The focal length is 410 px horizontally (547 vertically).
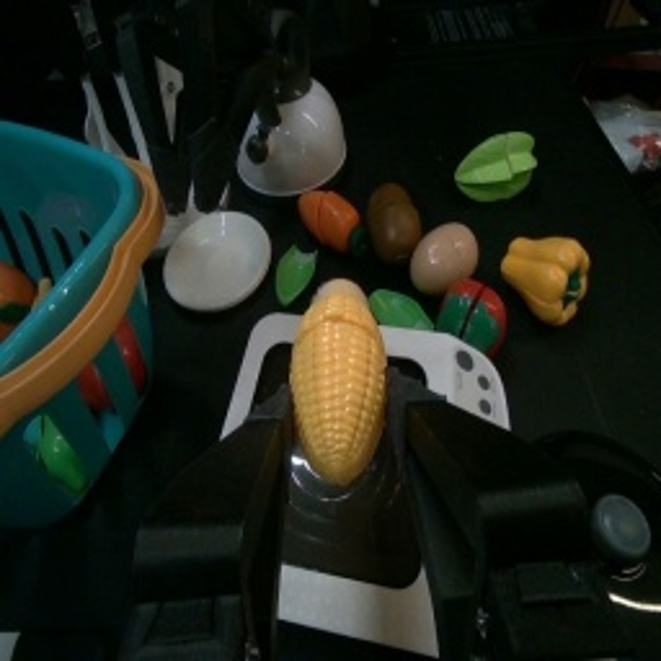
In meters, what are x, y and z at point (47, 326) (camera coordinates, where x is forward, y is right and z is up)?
(0.185, -0.131, 0.002)

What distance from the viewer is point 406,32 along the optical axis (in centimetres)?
60.1

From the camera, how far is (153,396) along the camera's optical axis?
30.7 centimetres

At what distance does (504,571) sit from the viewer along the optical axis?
0.235 feet

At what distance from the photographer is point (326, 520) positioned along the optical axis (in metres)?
0.226

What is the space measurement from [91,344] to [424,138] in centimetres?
38.9

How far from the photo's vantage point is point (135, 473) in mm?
277

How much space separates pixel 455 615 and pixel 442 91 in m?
0.507

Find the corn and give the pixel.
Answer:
(339, 383)

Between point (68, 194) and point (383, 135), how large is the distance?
32.4cm

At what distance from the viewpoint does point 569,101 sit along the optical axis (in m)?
0.474

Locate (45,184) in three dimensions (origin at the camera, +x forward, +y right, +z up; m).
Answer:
(0.280, -0.201, 0.078)

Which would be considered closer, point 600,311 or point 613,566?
point 613,566

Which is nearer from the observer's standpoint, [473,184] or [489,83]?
[473,184]

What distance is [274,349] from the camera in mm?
281

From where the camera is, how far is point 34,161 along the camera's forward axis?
0.275 metres

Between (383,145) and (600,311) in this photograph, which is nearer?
(600,311)

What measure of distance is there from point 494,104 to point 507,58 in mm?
100
